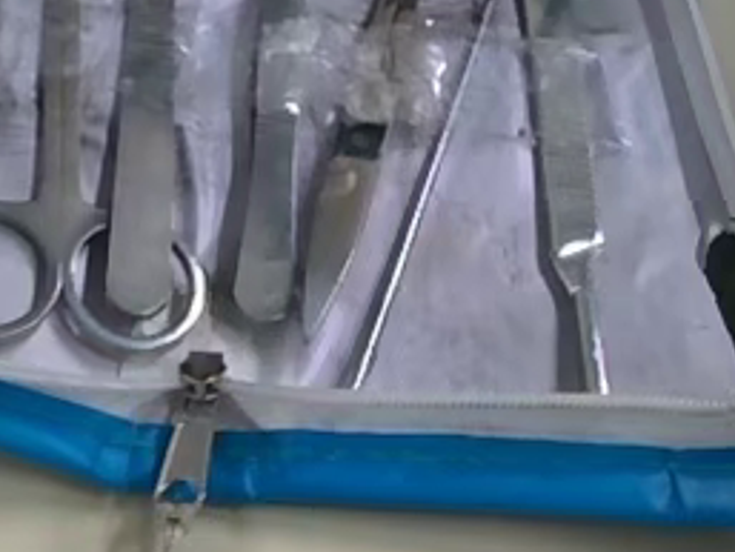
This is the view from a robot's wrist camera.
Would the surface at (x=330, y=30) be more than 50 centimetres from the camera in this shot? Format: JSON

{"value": false}

